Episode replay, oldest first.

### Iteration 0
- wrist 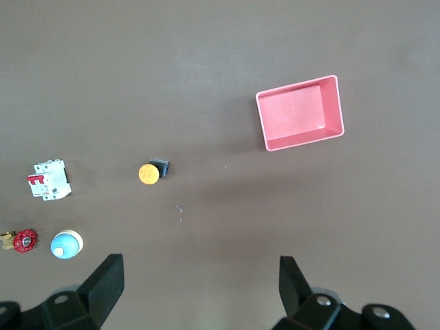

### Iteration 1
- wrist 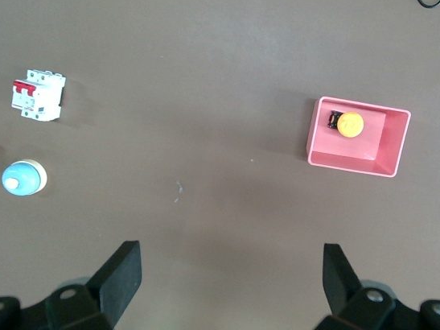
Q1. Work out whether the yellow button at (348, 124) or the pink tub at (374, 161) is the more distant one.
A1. Farther: the pink tub

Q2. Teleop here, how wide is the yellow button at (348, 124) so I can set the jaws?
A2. 4 cm

